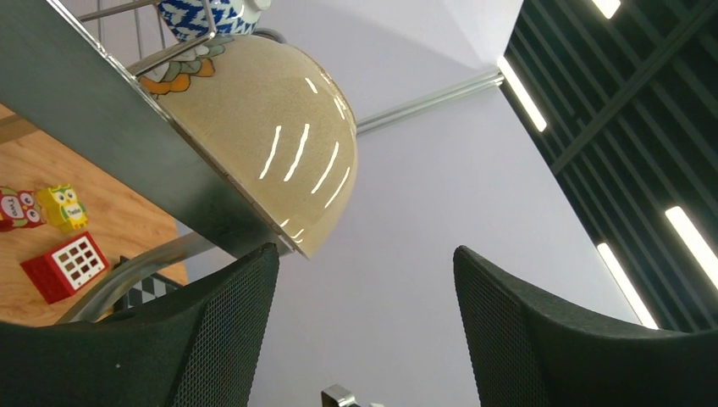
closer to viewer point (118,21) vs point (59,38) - point (59,38)
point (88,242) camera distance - 538 millimetres
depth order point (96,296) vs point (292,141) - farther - point (96,296)
